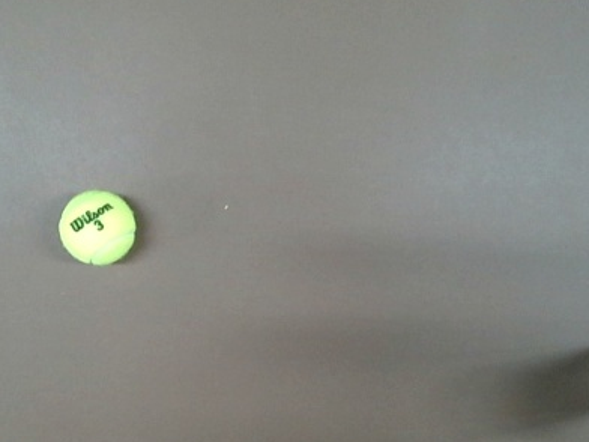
The yellow tennis ball measures 6.7cm across.
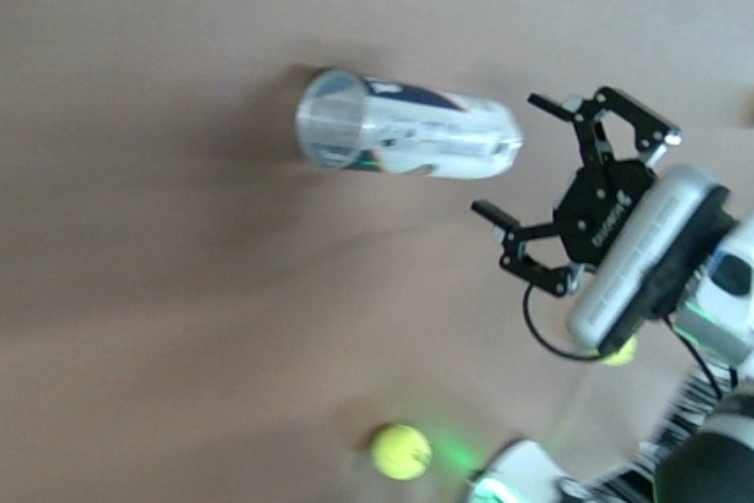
The can measures 6.9cm across.
